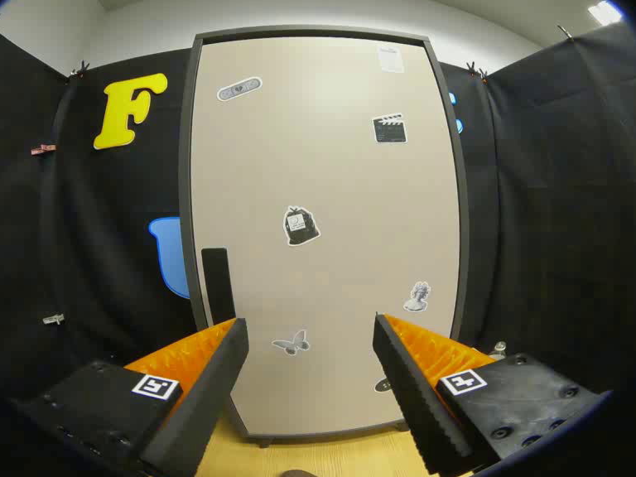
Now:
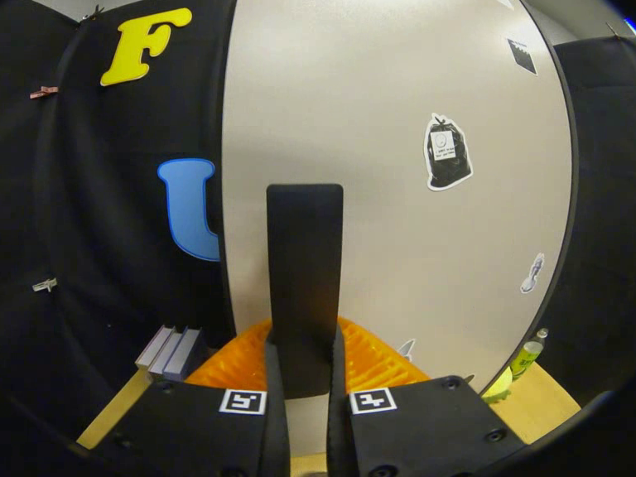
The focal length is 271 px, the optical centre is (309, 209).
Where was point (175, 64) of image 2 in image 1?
[157, 129]
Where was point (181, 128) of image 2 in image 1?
[166, 191]
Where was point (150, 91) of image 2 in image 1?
[136, 155]
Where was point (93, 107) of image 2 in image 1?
[89, 166]
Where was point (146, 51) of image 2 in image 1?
[131, 118]
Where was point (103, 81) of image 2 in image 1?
[96, 145]
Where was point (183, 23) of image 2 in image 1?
[160, 90]
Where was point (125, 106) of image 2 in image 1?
[116, 167]
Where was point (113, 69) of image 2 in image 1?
[103, 134]
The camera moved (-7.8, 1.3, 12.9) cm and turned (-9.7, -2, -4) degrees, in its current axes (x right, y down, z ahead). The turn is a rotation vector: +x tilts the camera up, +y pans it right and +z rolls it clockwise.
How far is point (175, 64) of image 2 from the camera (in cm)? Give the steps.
Same point in image 1: (157, 129)
Lens distortion: too large to triangulate
Estimated depth ≈ 54.6 cm
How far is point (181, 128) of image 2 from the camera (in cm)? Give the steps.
Same point in image 1: (166, 191)
Lens distortion: too large to triangulate
Estimated depth ≈ 58.2 cm
